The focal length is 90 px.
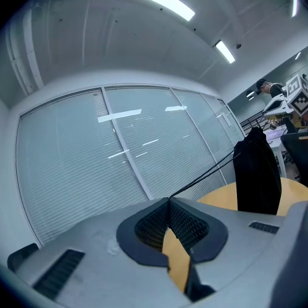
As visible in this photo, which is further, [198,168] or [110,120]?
[198,168]

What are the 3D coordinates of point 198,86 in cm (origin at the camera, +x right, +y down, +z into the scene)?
(120.1, -194.8, 203.5)

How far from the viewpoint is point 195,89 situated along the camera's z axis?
1.844m

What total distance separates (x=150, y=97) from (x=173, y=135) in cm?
63.1

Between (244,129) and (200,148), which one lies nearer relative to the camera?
(200,148)

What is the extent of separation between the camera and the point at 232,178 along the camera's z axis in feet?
4.100

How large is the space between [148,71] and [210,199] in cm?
215.9

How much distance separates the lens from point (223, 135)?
159.1cm

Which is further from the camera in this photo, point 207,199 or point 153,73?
point 153,73

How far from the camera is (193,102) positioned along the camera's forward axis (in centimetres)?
153.8

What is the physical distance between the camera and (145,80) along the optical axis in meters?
1.222

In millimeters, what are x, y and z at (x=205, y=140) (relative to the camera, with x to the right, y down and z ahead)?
(806, -214, 1266)

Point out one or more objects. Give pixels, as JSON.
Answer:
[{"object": "black bag", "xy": [257, 175]}]

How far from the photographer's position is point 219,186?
1080 mm

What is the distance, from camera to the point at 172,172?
88.5 cm

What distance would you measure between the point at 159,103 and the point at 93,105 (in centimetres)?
81.5

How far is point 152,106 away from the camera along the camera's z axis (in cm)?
108.2

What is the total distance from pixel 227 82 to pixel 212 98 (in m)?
1.504
